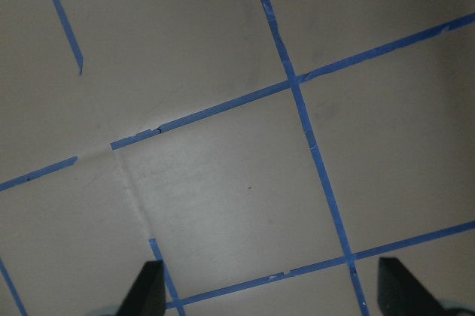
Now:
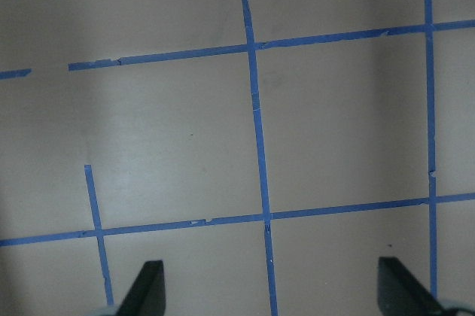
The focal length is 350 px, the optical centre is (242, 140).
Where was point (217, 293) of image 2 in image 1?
out of view
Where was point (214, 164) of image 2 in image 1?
[280, 214]
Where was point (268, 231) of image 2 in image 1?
[354, 273]
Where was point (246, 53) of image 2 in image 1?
[289, 90]
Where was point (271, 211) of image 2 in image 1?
[353, 251]
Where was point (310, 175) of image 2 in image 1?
[390, 205]
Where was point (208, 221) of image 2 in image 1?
[286, 274]
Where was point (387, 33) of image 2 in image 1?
[448, 28]
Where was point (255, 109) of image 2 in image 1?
[312, 147]
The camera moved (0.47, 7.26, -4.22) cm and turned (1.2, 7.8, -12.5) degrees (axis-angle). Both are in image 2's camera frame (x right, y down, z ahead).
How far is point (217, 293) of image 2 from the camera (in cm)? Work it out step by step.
In image 1: out of view, so can't triangulate
Estimated depth ≈ 52.6 cm
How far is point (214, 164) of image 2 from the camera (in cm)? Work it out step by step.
In image 1: (280, 214)
Lens distortion: small
Corrected for the turn = (280, 214) rotated by (-1.2, -7.8, 12.5) degrees = (215, 223)
Shift in y = 223 − 164 = 59 px
Pixels from centre = 223 − 140 = 83 px
Depth = (focal length × move down − pixels from centre × move ahead) ÷ shift = (350 × 7.26 − 83 × (-4.22)) ÷ 59 = (2541 − (-350.26)) ÷ 59 = 2891.26 ÷ 59 = 49.0 cm
